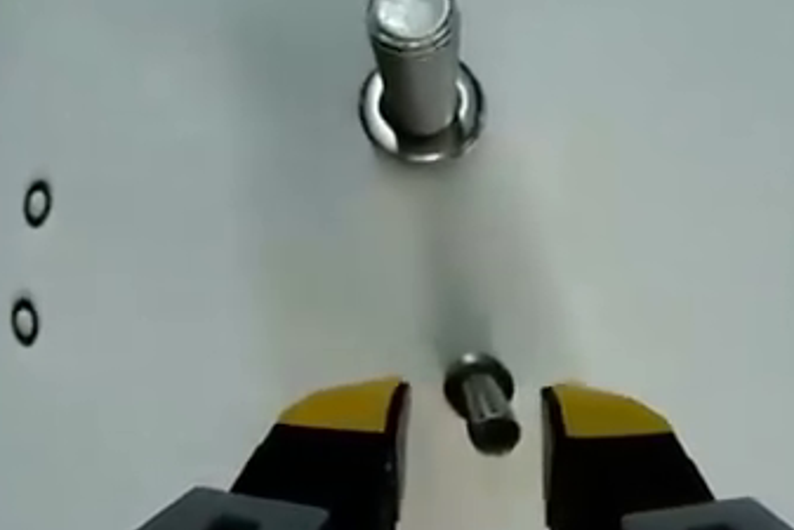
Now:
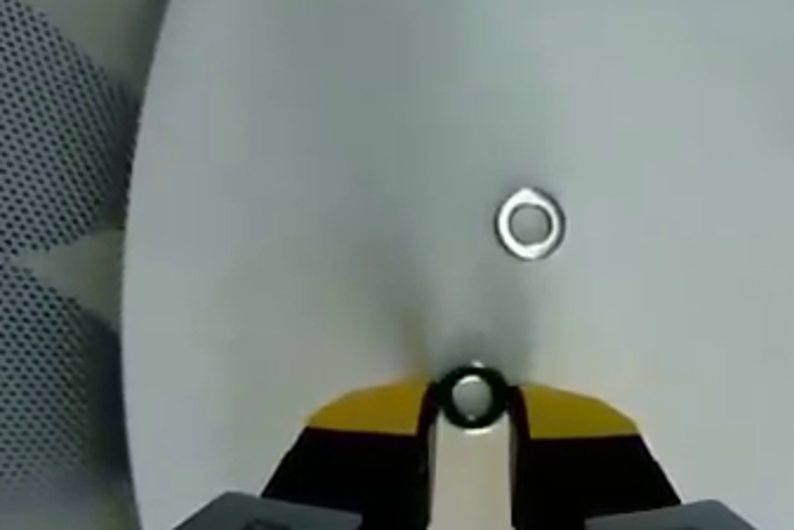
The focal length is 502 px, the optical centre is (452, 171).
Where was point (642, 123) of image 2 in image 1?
[98, 112]
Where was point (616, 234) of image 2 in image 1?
[79, 197]
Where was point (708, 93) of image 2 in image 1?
[147, 68]
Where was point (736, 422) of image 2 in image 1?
[177, 338]
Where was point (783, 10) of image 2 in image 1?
out of view
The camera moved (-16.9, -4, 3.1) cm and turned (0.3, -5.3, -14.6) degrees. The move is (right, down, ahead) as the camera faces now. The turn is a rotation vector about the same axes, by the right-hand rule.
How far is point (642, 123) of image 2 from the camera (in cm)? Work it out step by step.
Same point in image 1: (98, 112)
Lens distortion: too large to triangulate
Estimated depth ≈ 14.0 cm
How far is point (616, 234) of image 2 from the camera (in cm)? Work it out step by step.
Same point in image 1: (79, 197)
Lens distortion: too large to triangulate
Estimated depth ≈ 13.1 cm
